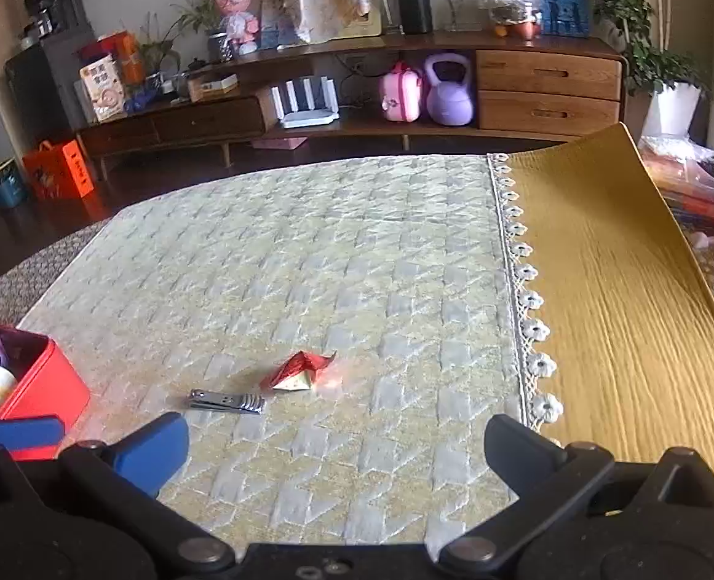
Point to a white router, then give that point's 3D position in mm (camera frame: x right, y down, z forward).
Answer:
[310, 118], at (-181, -692, 1756)

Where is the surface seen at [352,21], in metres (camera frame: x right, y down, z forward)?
(-0.008, -1.056, 1.582)

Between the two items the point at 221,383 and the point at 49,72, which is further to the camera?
the point at 49,72

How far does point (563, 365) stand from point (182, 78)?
6.615 feet

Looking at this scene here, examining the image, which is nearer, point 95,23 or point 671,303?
point 671,303

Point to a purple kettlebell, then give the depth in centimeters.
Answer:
[449, 91], 146.6 centimeters

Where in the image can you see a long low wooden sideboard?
(349, 106)

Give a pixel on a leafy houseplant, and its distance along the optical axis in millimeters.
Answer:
(643, 15), 1132 millimeters

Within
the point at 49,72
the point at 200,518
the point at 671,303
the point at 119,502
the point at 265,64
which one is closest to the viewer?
the point at 119,502

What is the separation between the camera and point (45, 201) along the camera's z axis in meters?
2.172

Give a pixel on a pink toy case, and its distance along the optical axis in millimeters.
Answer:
(400, 94), 1528 millimeters

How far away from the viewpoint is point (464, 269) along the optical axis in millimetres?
384

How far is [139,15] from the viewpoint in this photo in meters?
1.825

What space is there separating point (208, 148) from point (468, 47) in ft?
4.462

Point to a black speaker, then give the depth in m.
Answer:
(415, 8), 1.503 m

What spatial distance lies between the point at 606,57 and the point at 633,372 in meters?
1.376

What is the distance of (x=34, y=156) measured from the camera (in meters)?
2.023

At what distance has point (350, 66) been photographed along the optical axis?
1812 mm

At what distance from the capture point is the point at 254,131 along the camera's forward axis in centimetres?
176.7

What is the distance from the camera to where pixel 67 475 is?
7.0 cm

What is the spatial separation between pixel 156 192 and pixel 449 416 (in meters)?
1.926

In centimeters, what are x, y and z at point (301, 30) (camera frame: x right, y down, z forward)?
(-21.1, -104.5, 162.1)

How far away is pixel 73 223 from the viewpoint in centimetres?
183.8
